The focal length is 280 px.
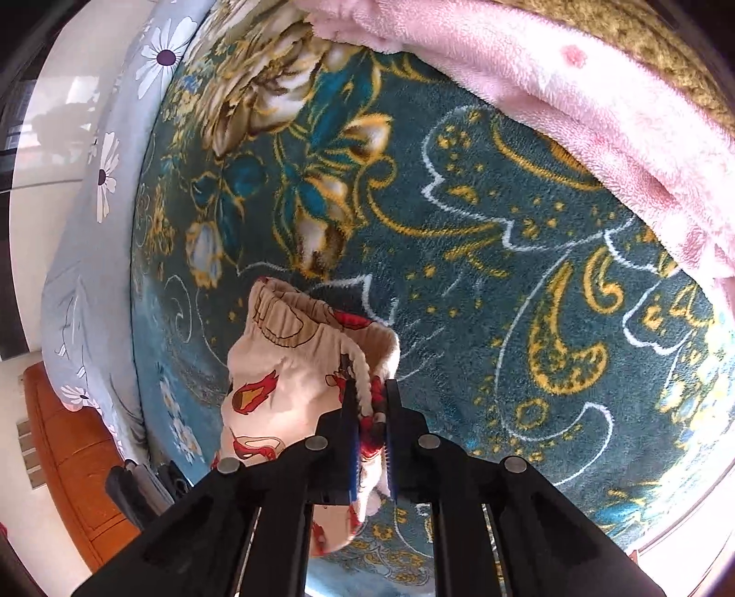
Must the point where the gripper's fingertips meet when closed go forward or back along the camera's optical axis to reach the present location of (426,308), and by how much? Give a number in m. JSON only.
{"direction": "forward", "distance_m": 0.032}

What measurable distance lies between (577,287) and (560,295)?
11 mm

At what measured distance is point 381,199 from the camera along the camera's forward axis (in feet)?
0.517

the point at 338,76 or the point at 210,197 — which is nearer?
the point at 338,76

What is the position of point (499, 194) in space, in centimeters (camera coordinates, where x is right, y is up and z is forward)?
(6.9, 6.4, 12.7)

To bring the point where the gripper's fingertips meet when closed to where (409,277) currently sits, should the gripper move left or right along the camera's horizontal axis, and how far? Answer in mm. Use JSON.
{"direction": "right", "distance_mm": 24}

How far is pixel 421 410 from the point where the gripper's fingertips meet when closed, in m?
0.064

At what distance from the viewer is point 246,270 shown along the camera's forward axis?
0.221m

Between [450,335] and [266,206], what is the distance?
163mm

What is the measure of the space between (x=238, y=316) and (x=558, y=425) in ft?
0.870

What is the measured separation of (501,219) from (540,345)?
72mm

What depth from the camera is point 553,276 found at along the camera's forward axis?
0.408 ft

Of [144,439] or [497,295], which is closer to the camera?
[497,295]

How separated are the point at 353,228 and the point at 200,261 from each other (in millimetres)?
184

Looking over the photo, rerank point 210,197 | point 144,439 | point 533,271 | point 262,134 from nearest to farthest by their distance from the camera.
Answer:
1. point 533,271
2. point 262,134
3. point 210,197
4. point 144,439

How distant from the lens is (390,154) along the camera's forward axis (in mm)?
148

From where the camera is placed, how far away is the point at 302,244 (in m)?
0.189

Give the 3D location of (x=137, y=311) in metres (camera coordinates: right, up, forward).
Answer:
(-0.410, 0.008, 0.383)

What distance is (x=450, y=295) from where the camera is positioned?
0.501 ft

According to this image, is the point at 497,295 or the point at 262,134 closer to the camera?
the point at 497,295

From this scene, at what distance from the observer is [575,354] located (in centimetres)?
12.6

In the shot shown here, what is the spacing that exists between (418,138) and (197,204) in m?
0.232

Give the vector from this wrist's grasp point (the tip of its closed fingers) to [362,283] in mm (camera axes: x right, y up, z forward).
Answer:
(-4, 56, 46)

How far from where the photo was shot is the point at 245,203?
20.8 centimetres

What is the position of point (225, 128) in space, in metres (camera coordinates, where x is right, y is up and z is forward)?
(-0.138, 0.181, 0.205)

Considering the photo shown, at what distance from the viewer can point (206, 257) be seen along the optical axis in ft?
0.808

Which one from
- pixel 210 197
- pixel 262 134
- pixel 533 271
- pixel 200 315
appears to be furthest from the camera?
pixel 200 315
